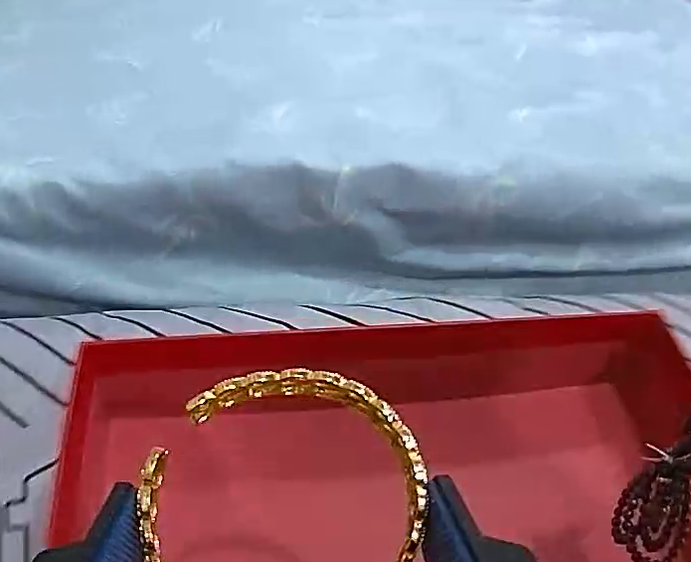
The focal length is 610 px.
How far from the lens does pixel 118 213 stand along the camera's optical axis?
31.7 centimetres

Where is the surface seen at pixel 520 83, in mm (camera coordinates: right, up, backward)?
(135, 151, -437)

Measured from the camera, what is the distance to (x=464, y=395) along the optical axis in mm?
257

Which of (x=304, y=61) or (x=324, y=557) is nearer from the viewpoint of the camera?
(x=324, y=557)

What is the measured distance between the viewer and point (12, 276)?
316 millimetres

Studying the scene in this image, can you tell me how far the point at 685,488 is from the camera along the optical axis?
0.491 feet

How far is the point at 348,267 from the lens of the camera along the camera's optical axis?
364 mm

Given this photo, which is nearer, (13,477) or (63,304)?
(13,477)

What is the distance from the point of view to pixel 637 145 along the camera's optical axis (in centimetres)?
39.4

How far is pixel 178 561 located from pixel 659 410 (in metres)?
0.207

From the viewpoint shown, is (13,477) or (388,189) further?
(388,189)

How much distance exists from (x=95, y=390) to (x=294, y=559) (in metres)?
0.098

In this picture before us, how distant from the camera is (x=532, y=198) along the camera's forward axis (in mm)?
352

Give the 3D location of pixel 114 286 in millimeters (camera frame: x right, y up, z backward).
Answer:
(-133, -2, -336)

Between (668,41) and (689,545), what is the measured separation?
1.983 feet

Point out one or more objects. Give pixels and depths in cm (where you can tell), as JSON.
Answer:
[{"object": "open gold chain-link bangle", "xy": [298, 510]}, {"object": "shallow red cardboard tray", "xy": [664, 370], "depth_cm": 23.6}]

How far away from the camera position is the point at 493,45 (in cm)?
48.7

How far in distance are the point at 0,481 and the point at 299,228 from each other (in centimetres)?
20.7
